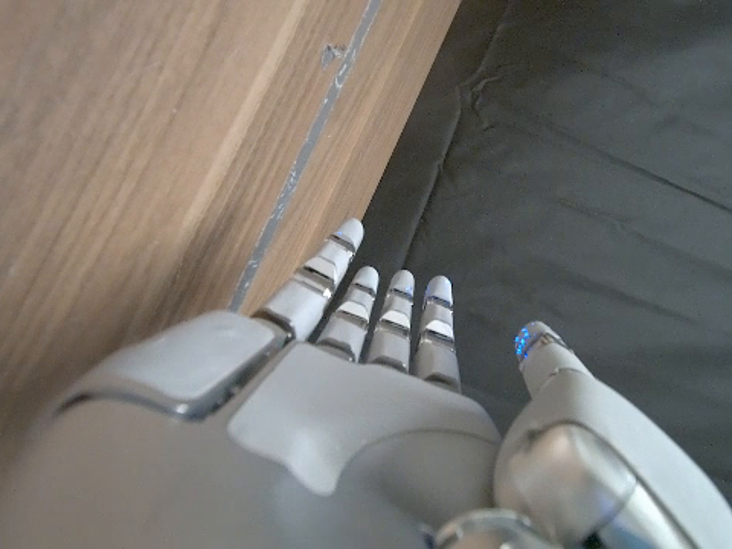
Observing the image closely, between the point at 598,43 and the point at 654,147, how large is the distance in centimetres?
17.1

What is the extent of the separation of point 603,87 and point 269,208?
535mm

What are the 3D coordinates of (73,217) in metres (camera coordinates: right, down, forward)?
(-0.099, -0.018, 0.132)

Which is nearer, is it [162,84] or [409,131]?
[162,84]

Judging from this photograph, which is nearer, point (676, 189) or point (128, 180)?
point (128, 180)

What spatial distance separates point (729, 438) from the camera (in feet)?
1.42

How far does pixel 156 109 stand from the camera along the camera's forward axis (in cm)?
14.4

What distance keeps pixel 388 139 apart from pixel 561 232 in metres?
0.29

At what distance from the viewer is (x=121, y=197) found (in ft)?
0.48

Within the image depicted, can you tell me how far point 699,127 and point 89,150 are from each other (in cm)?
70.7

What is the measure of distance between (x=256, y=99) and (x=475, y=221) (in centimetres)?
37.2

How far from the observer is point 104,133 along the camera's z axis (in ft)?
0.43

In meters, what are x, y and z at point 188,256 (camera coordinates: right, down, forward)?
(-0.092, -0.008, 0.195)

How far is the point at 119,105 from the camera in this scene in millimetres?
131

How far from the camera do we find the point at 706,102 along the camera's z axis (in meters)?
0.46

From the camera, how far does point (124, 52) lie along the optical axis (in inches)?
4.94

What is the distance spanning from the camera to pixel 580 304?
1.538 feet

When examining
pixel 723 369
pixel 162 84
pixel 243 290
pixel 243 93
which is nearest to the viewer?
pixel 162 84

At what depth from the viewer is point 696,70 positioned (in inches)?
18.29

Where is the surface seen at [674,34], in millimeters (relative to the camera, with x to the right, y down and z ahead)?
(476, -343, 472)

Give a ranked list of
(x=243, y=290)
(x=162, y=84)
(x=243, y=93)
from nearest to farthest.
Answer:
1. (x=162, y=84)
2. (x=243, y=93)
3. (x=243, y=290)

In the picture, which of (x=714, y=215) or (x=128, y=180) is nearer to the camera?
(x=128, y=180)
